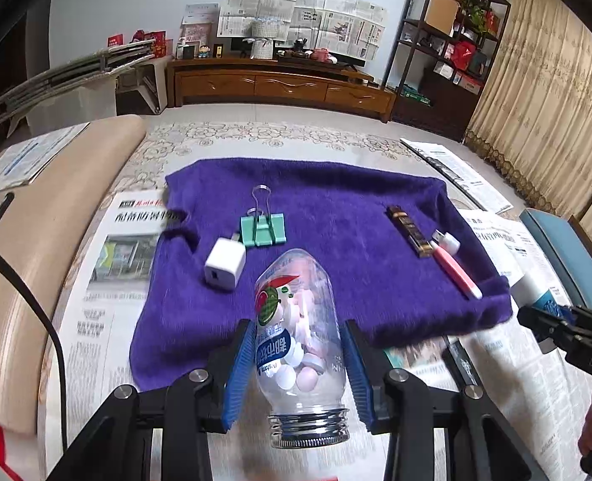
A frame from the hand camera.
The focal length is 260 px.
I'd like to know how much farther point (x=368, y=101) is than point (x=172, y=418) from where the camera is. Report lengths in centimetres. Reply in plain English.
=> The depth of point (x=368, y=101) exceeds that of point (x=172, y=418) by 183.4 cm.
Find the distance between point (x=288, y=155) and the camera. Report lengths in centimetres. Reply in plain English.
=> From where the picture was taken, point (x=288, y=155) is about 38.9 cm away.
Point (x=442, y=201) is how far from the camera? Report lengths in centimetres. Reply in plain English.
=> Looking through the camera, point (x=442, y=201) is about 31.8 cm away.
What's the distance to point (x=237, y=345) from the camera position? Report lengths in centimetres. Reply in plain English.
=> The range from the camera to point (x=237, y=345) is 9.3 cm.
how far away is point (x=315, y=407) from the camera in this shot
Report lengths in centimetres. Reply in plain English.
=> In this image, the depth of point (x=315, y=407) is roughly 7.6 cm.
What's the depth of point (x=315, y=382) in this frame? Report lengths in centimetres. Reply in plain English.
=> Point (x=315, y=382) has a depth from the camera of 7.8 cm.
